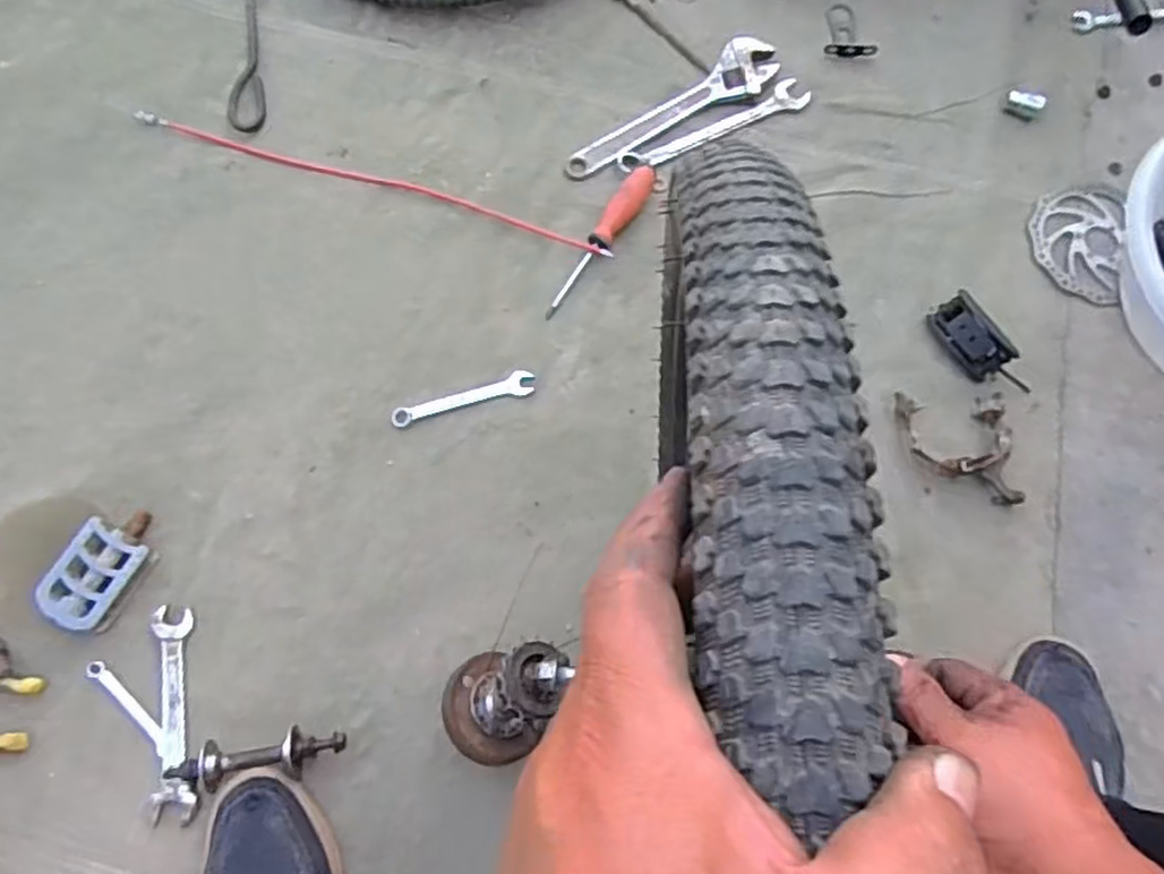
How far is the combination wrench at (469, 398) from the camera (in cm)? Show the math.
Edge pixels: (390, 417), (535, 380)
Physical span across the view ≈ 14.6 cm
Span in pixels = sqrt((535 - 390)^2 + (417 - 380)^2) = 150 px
Focal length ≈ 790 px
Distance = focal length * physical span / span in pixels = 790 * 14.6 / 150 = 76.9 cm
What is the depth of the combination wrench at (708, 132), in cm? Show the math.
Edge pixels: (618, 166), (811, 92)
Physical span across the view ≈ 23.2 cm
Span in pixels = sqrt((811 - 618)^2 + (166 - 92)^2) = 207 px
Distance = focal length * physical span / span in pixels = 790 * 23.2 / 207 = 88.5 cm
